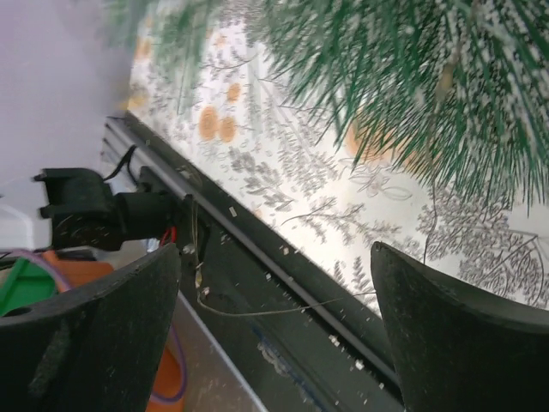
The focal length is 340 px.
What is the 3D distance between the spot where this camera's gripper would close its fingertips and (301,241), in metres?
0.147

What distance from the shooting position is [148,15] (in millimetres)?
505

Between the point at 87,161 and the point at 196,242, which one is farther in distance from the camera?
the point at 87,161

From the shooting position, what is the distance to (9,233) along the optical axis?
317 millimetres

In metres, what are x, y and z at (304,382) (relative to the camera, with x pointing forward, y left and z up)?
(0.292, -0.024, -0.151)

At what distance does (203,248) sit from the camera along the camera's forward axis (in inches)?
15.84

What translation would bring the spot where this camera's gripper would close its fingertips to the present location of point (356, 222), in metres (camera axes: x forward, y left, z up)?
(0.105, -0.061, 0.010)

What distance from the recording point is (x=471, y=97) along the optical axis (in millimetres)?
196

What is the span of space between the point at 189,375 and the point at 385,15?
45.0 centimetres

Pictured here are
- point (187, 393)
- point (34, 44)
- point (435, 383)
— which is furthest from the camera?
point (34, 44)

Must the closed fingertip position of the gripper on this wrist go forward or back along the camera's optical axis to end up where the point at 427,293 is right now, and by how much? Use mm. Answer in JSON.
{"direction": "back", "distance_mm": 57}

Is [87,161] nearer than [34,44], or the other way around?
[34,44]

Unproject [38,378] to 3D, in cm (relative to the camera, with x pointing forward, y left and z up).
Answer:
(6.2, 4.5, -3.1)

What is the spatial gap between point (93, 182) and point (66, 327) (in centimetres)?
35.2

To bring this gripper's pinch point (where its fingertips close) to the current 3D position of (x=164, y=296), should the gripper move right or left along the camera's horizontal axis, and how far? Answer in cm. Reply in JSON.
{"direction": "left", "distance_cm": 4.1}

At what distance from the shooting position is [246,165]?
13.61 inches

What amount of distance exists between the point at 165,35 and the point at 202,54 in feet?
0.364

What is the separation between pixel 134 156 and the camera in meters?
0.535

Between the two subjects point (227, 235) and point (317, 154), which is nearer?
point (317, 154)

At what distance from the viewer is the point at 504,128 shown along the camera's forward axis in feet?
0.604

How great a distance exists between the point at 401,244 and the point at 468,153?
0.071 m

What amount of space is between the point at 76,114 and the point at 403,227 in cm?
62.6

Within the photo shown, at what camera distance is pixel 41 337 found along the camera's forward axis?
0.063m

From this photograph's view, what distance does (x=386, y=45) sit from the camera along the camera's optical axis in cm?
23.2

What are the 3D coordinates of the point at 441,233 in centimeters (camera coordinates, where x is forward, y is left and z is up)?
(21.0, -10.3, -1.5)

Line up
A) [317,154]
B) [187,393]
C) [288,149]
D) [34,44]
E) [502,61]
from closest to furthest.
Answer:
[502,61] < [317,154] < [288,149] < [187,393] < [34,44]

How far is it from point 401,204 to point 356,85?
0.096m
